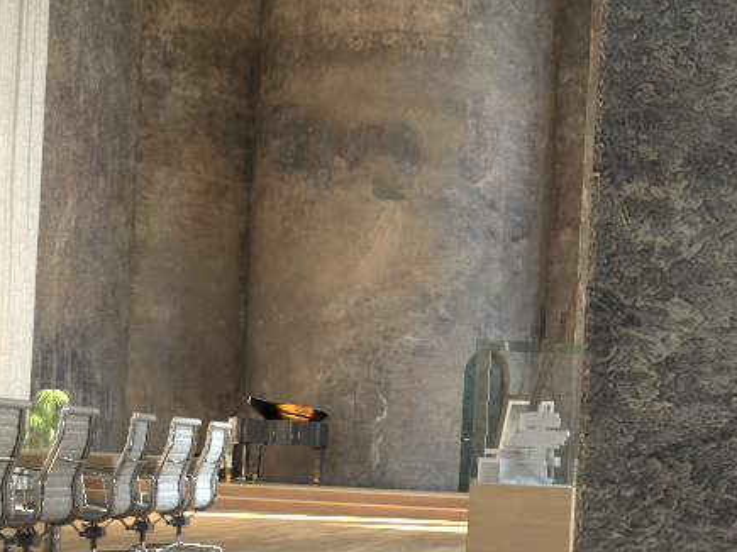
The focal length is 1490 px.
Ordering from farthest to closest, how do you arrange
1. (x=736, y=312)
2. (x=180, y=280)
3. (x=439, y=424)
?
1. (x=180, y=280)
2. (x=439, y=424)
3. (x=736, y=312)

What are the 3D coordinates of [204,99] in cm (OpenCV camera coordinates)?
(-258, -278, 2515)

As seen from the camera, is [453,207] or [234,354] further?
[234,354]

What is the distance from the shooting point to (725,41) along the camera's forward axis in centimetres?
173

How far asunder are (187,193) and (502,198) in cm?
506

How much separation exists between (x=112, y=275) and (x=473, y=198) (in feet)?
18.5

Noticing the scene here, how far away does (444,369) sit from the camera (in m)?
23.3

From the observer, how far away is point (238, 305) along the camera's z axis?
2545 centimetres

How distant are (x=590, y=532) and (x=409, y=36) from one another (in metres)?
22.5

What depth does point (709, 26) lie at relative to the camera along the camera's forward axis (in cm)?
174

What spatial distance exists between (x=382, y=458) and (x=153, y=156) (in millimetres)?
6047

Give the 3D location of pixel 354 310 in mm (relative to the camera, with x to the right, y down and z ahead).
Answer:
(-198, 549, 23415)

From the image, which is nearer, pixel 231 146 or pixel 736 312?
pixel 736 312

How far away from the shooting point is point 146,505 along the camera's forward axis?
9.86m

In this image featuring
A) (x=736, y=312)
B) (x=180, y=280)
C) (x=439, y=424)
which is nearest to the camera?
(x=736, y=312)

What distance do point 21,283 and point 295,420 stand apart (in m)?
4.80

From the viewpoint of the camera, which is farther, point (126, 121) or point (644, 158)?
point (126, 121)

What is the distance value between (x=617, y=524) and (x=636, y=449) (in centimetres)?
9

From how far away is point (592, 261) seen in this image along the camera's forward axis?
1730 millimetres

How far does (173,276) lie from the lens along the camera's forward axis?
2461cm

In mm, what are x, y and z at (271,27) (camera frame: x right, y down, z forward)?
(-1498, -3949, 25291)

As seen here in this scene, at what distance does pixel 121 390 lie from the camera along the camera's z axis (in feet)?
78.6

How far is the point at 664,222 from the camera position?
172 cm
